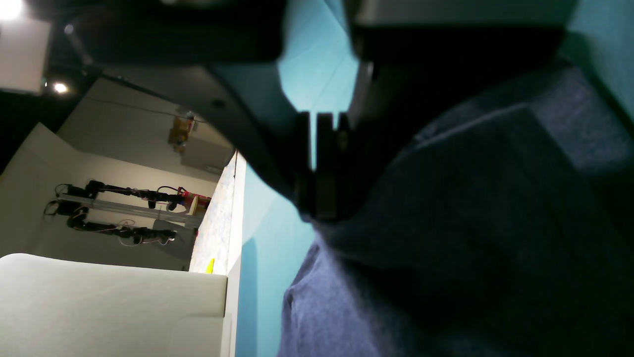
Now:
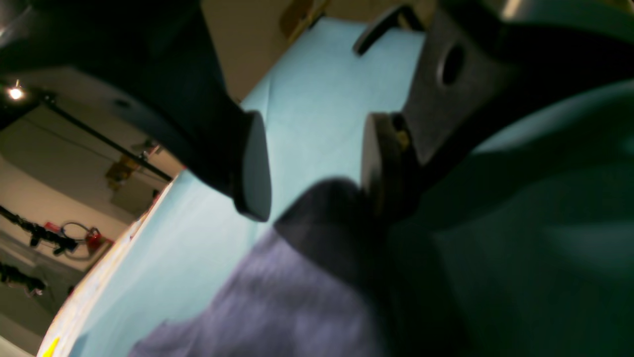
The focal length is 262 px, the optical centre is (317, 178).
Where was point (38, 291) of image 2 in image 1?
[171, 239]
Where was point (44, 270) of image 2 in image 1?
[169, 222]
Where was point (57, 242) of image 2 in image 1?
[168, 199]
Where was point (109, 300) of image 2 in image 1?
[258, 212]
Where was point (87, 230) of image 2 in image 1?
[176, 190]
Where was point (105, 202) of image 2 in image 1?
[177, 164]
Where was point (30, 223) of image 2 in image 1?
[143, 191]
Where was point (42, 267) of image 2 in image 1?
[167, 220]
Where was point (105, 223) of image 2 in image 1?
[185, 182]
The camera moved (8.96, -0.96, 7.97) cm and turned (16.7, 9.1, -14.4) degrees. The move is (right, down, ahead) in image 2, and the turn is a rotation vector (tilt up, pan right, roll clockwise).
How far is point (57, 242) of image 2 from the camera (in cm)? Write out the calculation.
Same point in image 1: (168, 199)
Lens distortion: small
Corrected for the turn = (168, 199) rotated by (-16.7, -9.1, 14.4) degrees = (86, 235)
Parallax in x = 86 - 57 = 29 px
Pixels from centre = 86 - 317 = -231 px
Depth = (focal length * move right - pixels from centre * move ahead) / parallax = (262 * 8.96 - (-231) * 7.97) / 29 = (2347.52 - (-1841.07)) / 29 = 4188.59 / 29 = 144.4 cm
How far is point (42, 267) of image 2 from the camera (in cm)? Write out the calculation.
Same point in image 1: (167, 220)
Lens distortion: small
Corrected for the turn = (167, 220) rotated by (-16.7, -9.1, 14.4) degrees = (73, 260)
Parallax in x = 73 - 42 = 31 px
Pixels from centre = 73 - 317 = -244 px
Depth = (focal length * move right - pixels from centre * move ahead) / parallax = (262 * 8.96 - (-244) * 7.97) / 31 = (2347.52 - (-1944.68)) / 31 = 4292.2 / 31 = 138.5 cm
